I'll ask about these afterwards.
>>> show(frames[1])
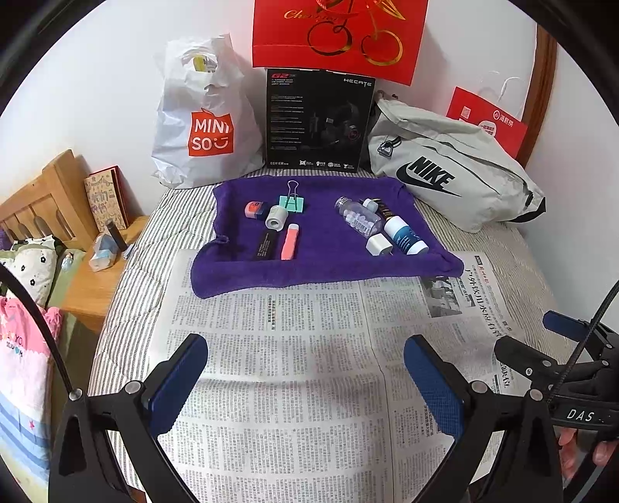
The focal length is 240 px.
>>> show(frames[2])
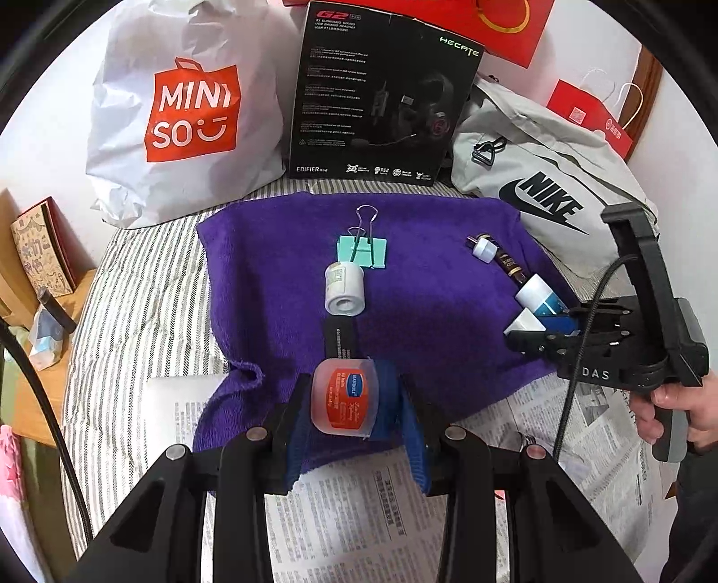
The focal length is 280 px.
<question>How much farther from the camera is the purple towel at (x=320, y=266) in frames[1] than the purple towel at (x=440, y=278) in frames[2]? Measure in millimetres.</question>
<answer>49 millimetres.</answer>
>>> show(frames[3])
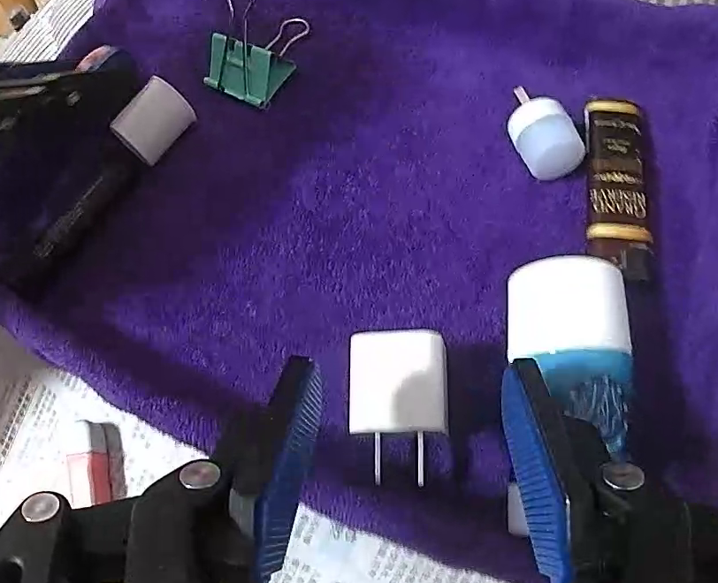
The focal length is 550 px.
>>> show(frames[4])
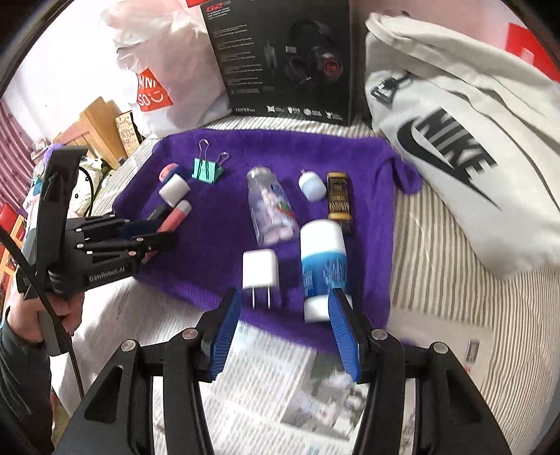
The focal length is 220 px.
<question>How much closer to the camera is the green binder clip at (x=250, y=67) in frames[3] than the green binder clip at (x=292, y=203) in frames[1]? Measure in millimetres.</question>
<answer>169 millimetres.</answer>
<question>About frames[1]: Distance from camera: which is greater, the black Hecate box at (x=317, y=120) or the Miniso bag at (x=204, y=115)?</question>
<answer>The black Hecate box.</answer>
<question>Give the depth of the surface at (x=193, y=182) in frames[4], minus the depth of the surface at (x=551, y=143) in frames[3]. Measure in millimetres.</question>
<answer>90 millimetres.</answer>
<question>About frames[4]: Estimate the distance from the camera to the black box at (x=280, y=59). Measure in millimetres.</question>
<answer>226 millimetres.</answer>
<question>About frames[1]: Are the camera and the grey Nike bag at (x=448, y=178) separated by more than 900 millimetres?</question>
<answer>No.</answer>
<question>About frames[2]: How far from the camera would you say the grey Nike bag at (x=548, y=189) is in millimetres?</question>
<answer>283 millimetres.</answer>
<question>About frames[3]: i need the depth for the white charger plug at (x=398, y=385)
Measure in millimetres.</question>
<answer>151 millimetres.</answer>
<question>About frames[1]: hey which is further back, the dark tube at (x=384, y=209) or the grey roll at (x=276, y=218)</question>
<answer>The dark tube.</answer>
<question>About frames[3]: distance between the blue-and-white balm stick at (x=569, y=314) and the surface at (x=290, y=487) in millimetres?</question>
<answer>87 millimetres.</answer>
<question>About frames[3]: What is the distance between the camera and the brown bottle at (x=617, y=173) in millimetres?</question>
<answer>175 millimetres.</answer>
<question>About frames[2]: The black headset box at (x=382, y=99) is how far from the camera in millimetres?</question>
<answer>248 millimetres.</answer>
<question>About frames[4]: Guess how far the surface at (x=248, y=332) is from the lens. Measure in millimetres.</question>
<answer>171 millimetres.</answer>
